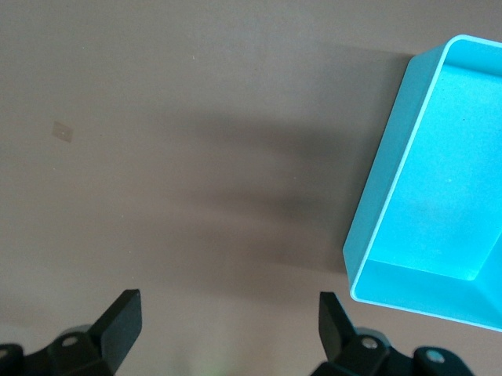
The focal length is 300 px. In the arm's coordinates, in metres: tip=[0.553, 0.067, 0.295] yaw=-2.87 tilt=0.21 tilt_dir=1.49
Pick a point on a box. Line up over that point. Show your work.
Box: pixel (422, 248)
Where the gripper would land: (257, 167)
Gap right in the picture ≈ 0.258 m
Gap up in the picture ≈ -0.130 m
Picture right, in the arm's axes = (cos(yaw), sin(yaw)) = (cos(-2.87), sin(-2.87)) = (-0.963, -0.268)
Picture up, in the arm's axes = (-sin(yaw), cos(yaw)) = (0.268, -0.963)
Move = gap right × picture right + gap up × picture up = 0.258 × (-0.963, -0.268) + (-0.130) × (0.268, -0.963) = (-0.283, 0.056) m
New position = tip + move = (0.553, 0.067) + (-0.283, 0.056) = (0.270, 0.123) m
Length of the move = √((-0.283)² + 0.056²) = 0.288 m
Lined up to begin with (within 0.02 m)? 0.288 ≥ 0.02, so no
